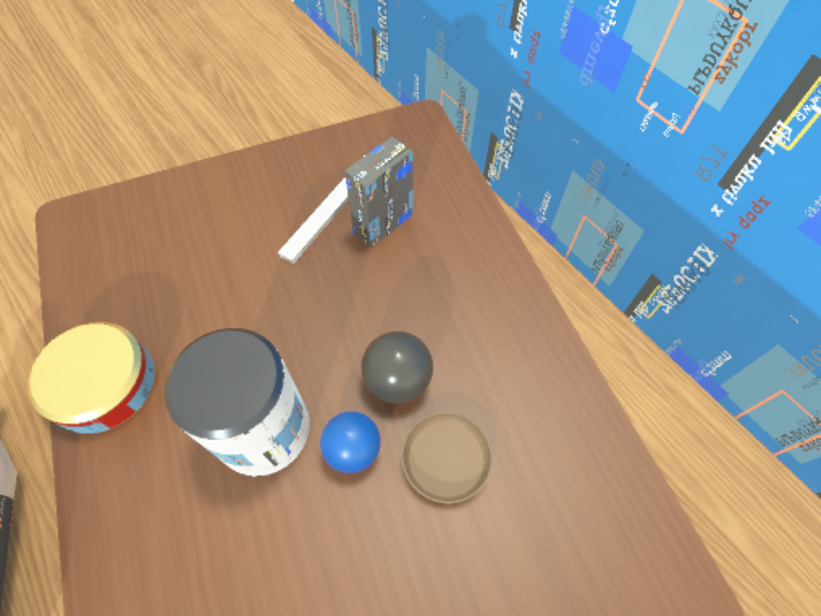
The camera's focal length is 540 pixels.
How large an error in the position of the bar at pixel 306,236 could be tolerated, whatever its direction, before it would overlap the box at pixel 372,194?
2.7 cm.
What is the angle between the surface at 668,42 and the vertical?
0 deg.
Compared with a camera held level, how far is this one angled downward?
61 deg.
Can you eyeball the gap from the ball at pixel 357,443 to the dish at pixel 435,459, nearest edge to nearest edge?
1.8 cm.
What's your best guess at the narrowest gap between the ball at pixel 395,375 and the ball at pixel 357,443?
1.7 cm.
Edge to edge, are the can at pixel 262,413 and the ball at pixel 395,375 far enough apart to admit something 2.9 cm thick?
Yes.
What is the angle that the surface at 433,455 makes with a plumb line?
90 deg.
